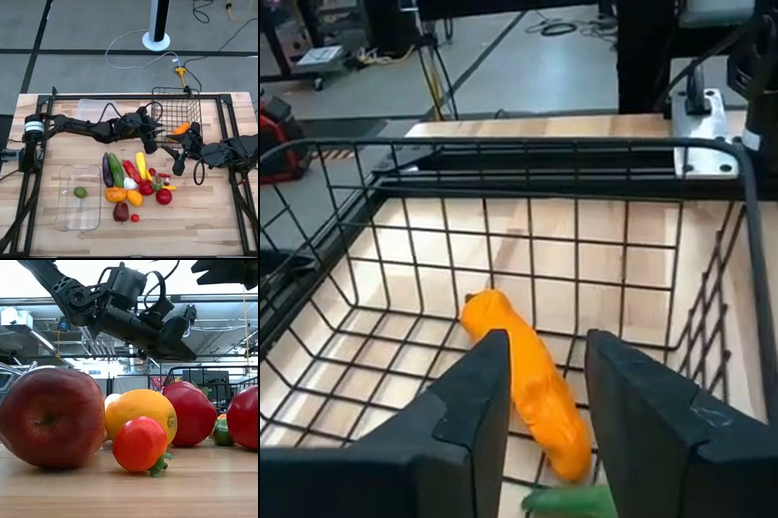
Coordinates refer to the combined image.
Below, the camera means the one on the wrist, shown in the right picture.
distance from fingertips to the orange carrot at (531, 386):
14.3 cm.
